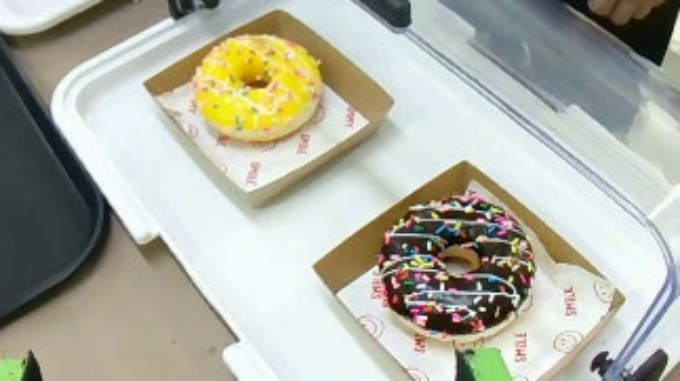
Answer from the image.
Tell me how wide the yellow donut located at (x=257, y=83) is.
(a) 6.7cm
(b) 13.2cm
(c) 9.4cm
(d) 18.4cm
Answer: (c) 9.4cm
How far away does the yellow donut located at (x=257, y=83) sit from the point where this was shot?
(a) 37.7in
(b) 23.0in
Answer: (b) 23.0in
